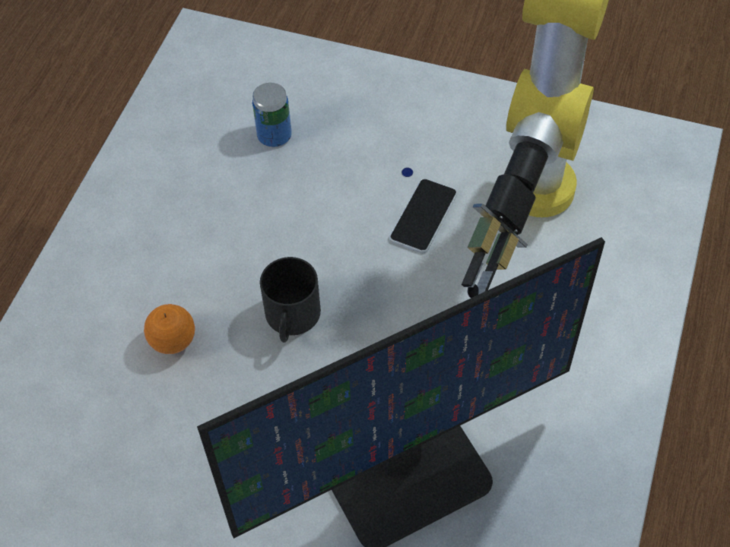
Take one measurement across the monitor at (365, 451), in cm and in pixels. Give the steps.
True size ≈ 54.7 cm
Edge pixels: (226, 517), (573, 354)
Apparent size = √((573 - 226)² + (517 - 354)²) = 383 px
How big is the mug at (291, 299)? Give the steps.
True size ≈ 12.5 cm
Edge pixels: (284, 258), (298, 334)
Apparent size = √((298 - 284)² + (334 - 258)²) = 77 px
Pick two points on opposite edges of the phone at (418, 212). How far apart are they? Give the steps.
True size ≈ 7.0 cm
Edge pixels: (406, 206), (441, 225)
Apparent size = √((441 - 406)² + (225 - 206)²) = 40 px
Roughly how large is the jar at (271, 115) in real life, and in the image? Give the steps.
True size ≈ 11.7 cm
Edge pixels: (268, 82), (275, 146)
Apparent size = √((275 - 268)² + (146 - 82)²) = 64 px
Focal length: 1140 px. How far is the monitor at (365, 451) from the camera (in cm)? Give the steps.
Distance = focal length · true size / apparent size = 1140 · 54.7 / 383 = 162.8 cm
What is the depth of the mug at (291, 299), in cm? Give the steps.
Distance = focal length · true size / apparent size = 1140 · 12.5 / 77 = 185.1 cm
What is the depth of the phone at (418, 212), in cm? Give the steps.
Distance = focal length · true size / apparent size = 1140 · 7.0 / 40 = 199.5 cm
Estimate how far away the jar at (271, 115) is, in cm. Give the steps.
Distance = focal length · true size / apparent size = 1140 · 11.7 / 64 = 208.4 cm
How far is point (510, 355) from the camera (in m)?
1.544
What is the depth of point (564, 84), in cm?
157.1
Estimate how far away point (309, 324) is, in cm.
183.7
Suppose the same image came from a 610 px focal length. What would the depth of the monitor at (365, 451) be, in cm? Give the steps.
Distance = focal length · true size / apparent size = 610 · 54.7 / 383 = 87.1 cm
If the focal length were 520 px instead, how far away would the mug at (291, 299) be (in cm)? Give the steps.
Distance = focal length · true size / apparent size = 520 · 12.5 / 77 = 84.4 cm
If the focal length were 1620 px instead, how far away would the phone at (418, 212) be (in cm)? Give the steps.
Distance = focal length · true size / apparent size = 1620 · 7.0 / 40 = 283.5 cm
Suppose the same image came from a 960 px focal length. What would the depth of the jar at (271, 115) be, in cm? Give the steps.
Distance = focal length · true size / apparent size = 960 · 11.7 / 64 = 175.5 cm
